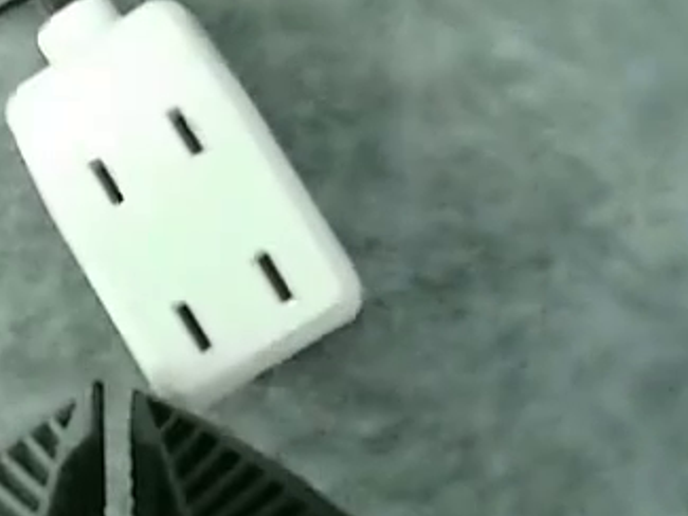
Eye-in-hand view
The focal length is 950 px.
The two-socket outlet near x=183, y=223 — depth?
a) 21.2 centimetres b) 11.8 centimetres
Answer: b
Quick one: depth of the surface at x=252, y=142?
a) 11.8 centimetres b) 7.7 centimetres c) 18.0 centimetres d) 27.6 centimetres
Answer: a
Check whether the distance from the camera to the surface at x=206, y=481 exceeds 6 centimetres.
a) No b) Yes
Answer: b
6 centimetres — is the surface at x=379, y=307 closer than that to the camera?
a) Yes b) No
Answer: b
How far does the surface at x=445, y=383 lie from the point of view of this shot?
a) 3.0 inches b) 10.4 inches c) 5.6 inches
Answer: c
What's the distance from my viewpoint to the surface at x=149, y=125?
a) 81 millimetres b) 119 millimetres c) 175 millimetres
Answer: b
